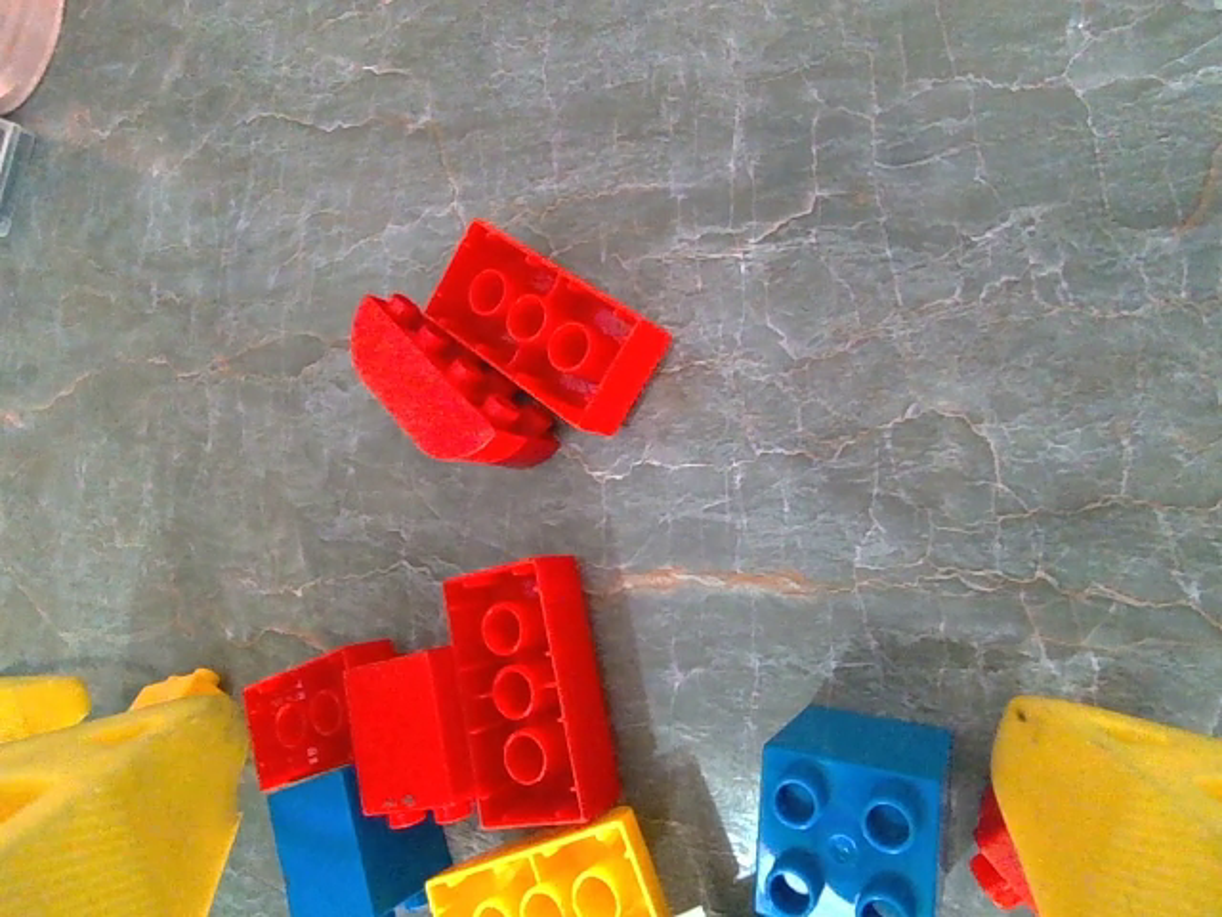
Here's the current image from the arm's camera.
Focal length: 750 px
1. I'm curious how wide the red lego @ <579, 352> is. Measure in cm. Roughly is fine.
3
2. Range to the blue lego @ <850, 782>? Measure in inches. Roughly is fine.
5
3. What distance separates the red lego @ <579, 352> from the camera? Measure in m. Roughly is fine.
0.19
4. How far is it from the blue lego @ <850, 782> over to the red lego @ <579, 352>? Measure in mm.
117
